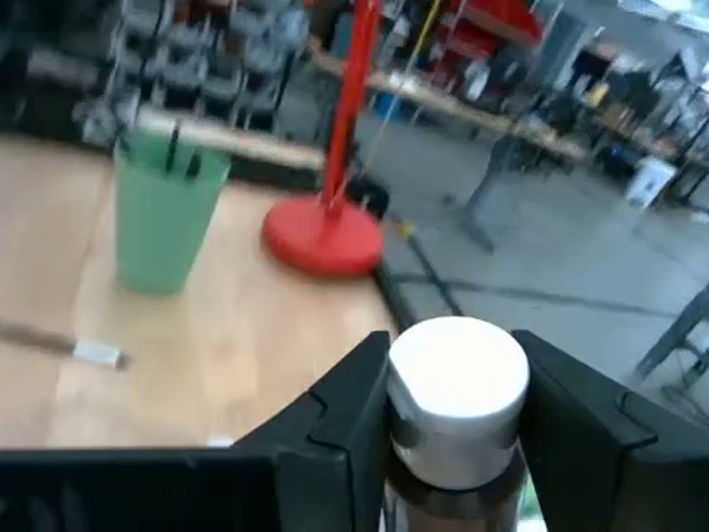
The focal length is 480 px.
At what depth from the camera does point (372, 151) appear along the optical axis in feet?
12.12

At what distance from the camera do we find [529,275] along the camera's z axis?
2.83m

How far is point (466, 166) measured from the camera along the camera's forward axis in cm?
421.0

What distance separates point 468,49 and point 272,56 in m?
2.71

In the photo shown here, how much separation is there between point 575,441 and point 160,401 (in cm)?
35.3

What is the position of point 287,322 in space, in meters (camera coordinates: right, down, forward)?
(-0.065, 0.056, 0.483)

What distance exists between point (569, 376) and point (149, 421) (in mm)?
337

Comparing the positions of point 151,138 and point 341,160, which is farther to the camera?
point 341,160

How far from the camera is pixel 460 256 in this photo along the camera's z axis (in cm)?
272.4

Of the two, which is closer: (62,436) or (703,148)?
(62,436)

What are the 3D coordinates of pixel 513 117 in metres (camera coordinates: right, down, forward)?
(0.883, -0.824, 2.596)

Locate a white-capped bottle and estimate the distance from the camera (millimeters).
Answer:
(460, 380), 84 millimeters

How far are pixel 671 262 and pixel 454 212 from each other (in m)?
2.24

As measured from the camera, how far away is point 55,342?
1.236 ft

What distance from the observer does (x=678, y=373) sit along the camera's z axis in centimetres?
247.3

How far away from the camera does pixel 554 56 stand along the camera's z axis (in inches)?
186.08

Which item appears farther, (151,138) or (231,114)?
(231,114)

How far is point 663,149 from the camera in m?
4.72
